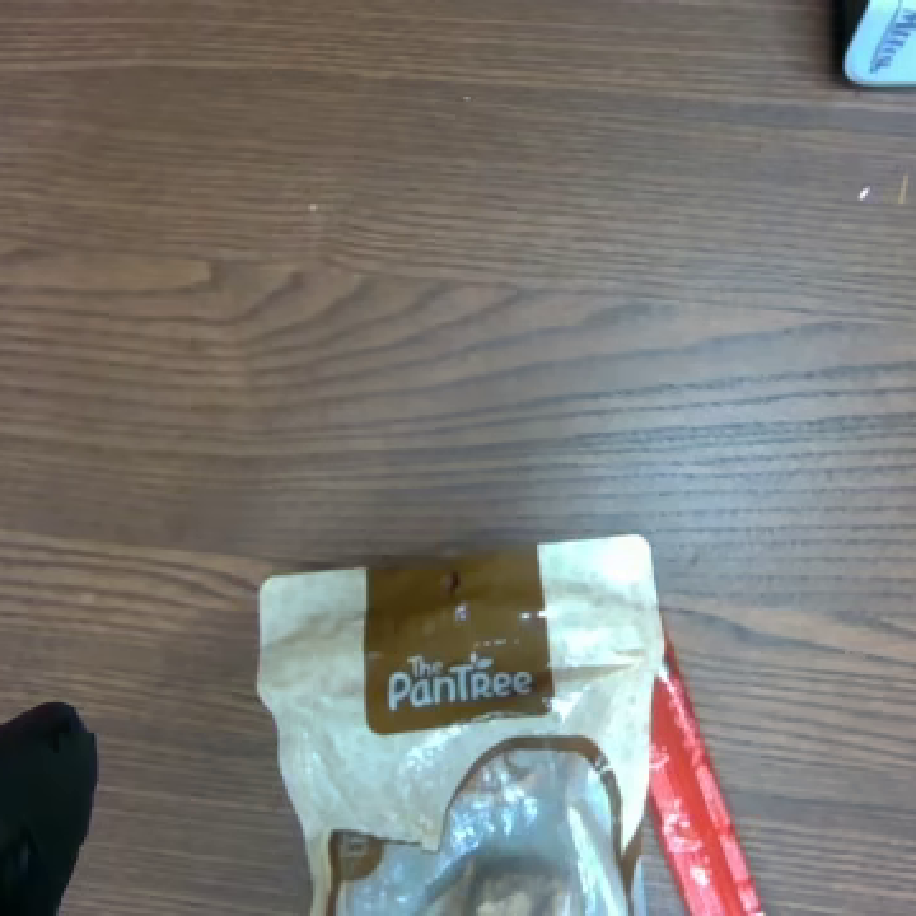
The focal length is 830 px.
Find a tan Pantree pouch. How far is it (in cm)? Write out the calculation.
Pixel: (456, 673)
Edge pixels: (278, 726), (647, 726)
Size in the image = 647 − 278 = 369 px
Real size ≈ 14.2 cm
Distance from the camera = focal length × real size ÷ size in the image = 830 × 14.2 ÷ 369 = 31.9 cm
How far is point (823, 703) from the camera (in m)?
0.327
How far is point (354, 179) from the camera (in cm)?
35.4
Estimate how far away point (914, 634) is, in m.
0.329
